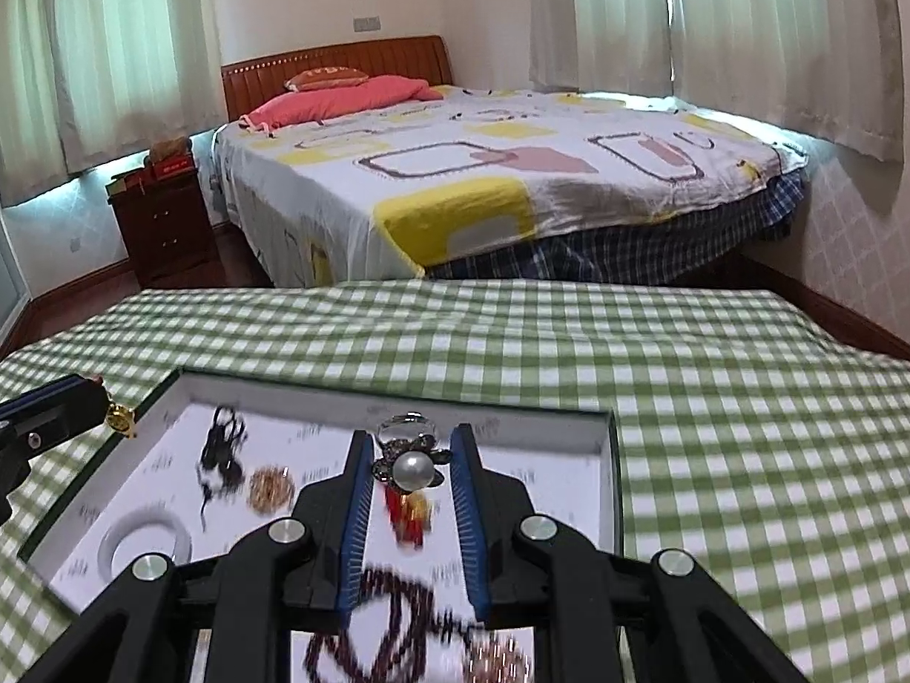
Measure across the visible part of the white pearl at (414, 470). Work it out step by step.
Physical size ≈ 1.2 cm
Edges: (392, 480), (433, 463)
Size in pixels = √((433 - 392)² + (480 - 463)²) = 44 px
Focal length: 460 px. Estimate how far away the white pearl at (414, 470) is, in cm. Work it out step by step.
Distance from the camera = focal length × physical size / size in pixels = 460 × 1.2 / 44 = 12.5 cm
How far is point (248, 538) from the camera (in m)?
0.073
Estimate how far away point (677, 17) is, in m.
1.137
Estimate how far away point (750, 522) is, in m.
0.196
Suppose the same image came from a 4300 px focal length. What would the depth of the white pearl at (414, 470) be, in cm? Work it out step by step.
Distance from the camera = focal length × physical size / size in pixels = 4300 × 1.2 / 44 = 117.3 cm
